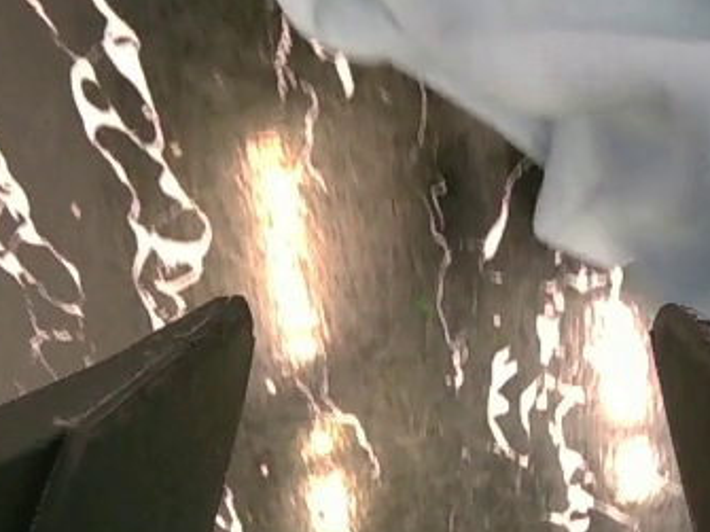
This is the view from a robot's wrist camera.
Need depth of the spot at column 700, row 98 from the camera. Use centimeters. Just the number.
17.9
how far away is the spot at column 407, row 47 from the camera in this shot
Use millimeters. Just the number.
227
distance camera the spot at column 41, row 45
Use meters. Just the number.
0.272
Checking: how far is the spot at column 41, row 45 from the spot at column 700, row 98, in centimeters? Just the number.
20.3
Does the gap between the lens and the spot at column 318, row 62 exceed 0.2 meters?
Yes
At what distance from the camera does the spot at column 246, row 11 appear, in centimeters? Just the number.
26.0
